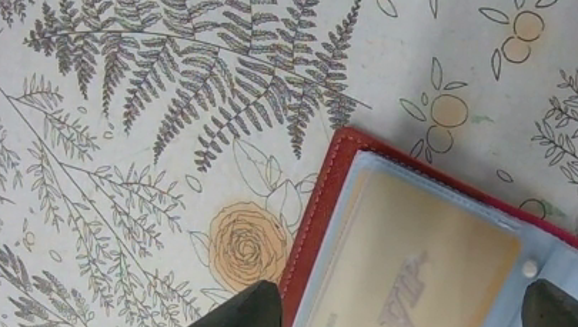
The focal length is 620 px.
Ranking the surface at 183,184 and the surface at 491,124 by depth, the farther comes out as the surface at 183,184.
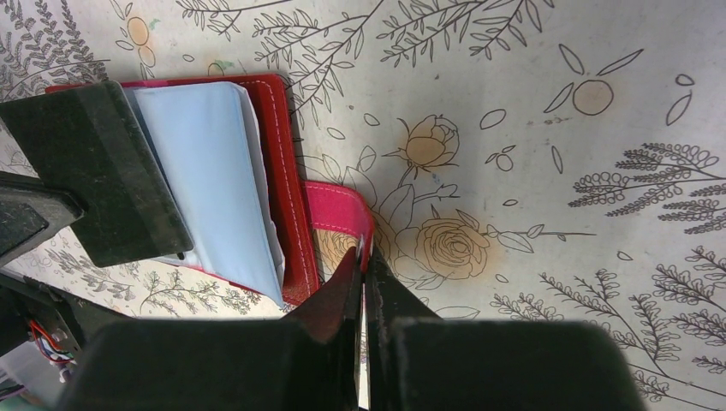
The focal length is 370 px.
Ranking the surface at 433,292 and the surface at 436,79 by depth, the farther comes out as the surface at 433,292.
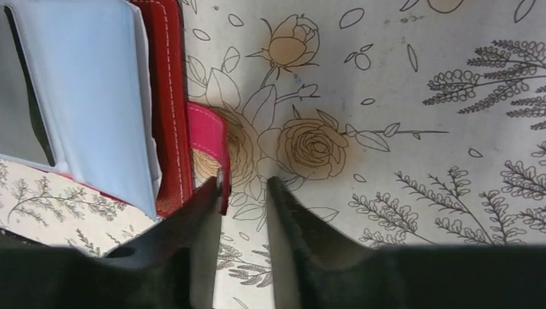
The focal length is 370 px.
Ranking the surface at 243,292 and the surface at 315,132 by depth, the farther comes out as the surface at 243,292.
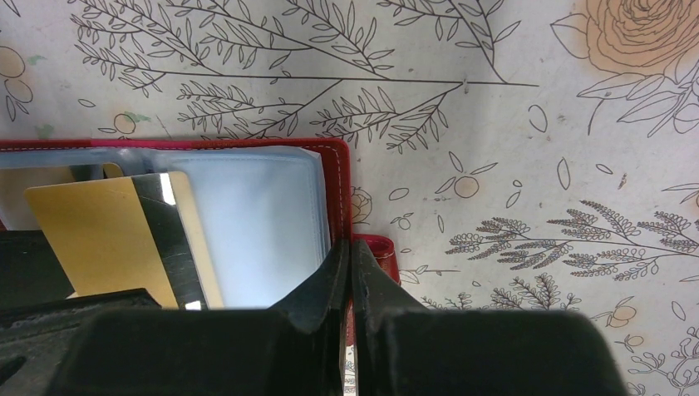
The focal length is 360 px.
Ranking the surface at 355,21 and the surface at 169,324 by depth, the farther comes out as the surface at 355,21.
